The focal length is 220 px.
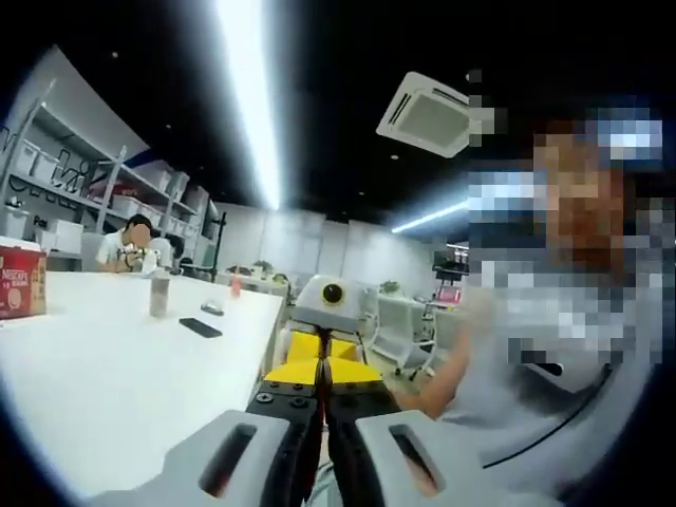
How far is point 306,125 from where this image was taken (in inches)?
90.95

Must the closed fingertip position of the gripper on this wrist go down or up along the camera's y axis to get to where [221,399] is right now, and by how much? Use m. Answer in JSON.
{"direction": "down", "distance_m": 0.212}

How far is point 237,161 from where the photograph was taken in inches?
131.55

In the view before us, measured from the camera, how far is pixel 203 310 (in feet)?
2.937

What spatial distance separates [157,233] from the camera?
281.3 cm

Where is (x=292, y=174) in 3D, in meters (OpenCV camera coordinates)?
(-0.704, -1.450, 3.754)

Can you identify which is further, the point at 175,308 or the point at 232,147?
the point at 232,147

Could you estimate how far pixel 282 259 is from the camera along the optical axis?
16.409 feet

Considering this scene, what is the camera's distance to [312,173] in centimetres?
360.0

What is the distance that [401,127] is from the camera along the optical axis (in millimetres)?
1884

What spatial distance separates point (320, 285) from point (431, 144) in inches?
95.21

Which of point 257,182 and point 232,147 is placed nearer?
point 232,147

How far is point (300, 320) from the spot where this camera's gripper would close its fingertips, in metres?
0.126

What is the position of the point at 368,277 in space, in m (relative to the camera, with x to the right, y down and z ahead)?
(0.832, 0.481, 5.008)

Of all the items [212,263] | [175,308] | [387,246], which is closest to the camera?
[175,308]

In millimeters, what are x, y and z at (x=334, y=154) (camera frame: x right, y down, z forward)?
(40, -1422, 2904)

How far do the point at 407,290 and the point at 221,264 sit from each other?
4460mm

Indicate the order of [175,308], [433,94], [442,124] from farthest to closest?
[442,124] > [433,94] > [175,308]

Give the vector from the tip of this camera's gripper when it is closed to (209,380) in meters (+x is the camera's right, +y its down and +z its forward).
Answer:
(-0.251, 0.209, 0.235)

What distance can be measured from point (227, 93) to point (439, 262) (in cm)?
319.9

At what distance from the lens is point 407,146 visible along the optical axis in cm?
237.1

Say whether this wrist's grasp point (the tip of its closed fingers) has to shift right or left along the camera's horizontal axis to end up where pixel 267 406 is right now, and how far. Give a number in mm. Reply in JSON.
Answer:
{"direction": "left", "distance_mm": 20}

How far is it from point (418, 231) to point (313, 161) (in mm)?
3313

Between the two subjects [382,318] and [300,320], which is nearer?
[300,320]

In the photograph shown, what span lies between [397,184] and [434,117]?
1.830 meters

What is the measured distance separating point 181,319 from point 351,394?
2.783ft

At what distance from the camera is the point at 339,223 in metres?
5.246
